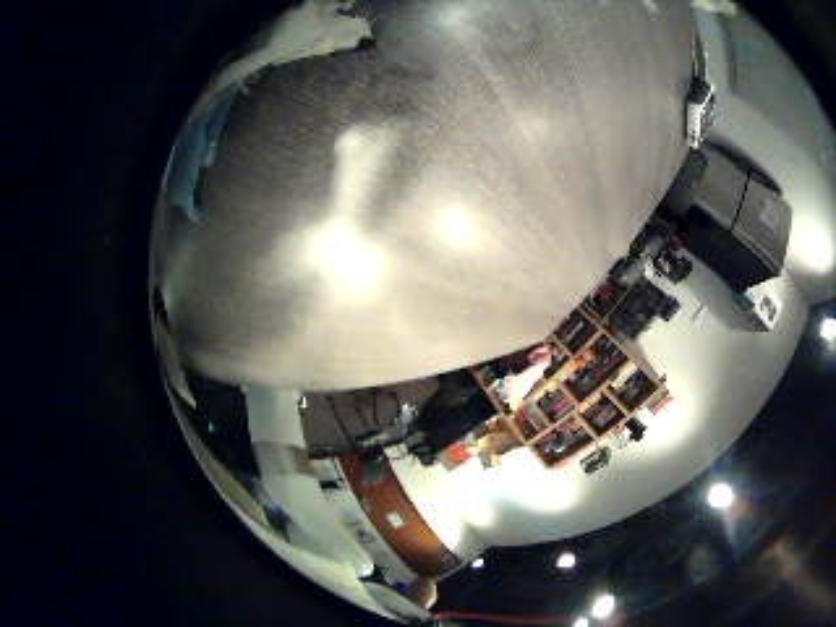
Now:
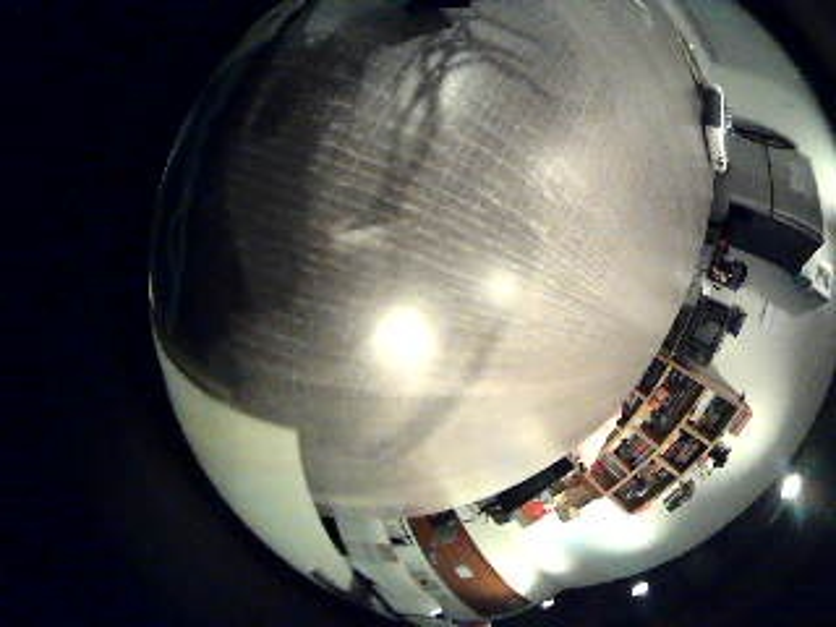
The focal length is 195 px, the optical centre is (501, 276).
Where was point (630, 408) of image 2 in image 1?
[557, 362]
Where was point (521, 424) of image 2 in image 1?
[499, 190]
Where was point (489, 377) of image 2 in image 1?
[505, 79]
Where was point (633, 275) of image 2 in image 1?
[605, 118]
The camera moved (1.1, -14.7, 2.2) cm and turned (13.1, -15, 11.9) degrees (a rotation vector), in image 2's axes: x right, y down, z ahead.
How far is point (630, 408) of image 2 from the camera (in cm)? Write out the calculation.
Same point in image 1: (557, 362)
Lens distortion: too large to triangulate
Depth ≈ 143.3 cm
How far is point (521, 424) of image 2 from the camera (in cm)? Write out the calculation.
Same point in image 1: (499, 190)
Lens distortion: too large to triangulate
Depth ≈ 12.7 cm
